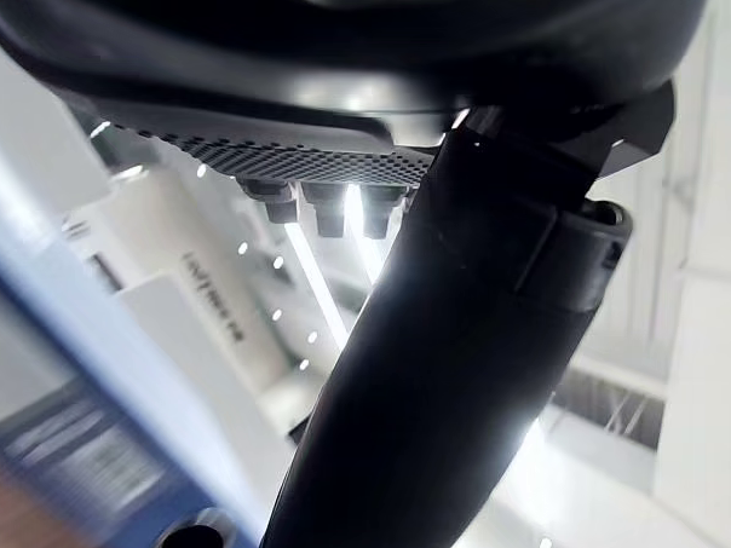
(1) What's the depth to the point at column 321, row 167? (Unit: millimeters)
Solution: About 88 mm
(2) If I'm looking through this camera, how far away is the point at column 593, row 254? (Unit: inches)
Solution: About 1.8 in
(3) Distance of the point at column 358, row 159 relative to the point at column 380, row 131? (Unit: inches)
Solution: About 0.8 in
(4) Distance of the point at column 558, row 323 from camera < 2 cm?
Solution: No
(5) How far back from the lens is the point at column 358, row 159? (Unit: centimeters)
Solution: About 7.8 cm
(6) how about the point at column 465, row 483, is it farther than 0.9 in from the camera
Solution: Yes
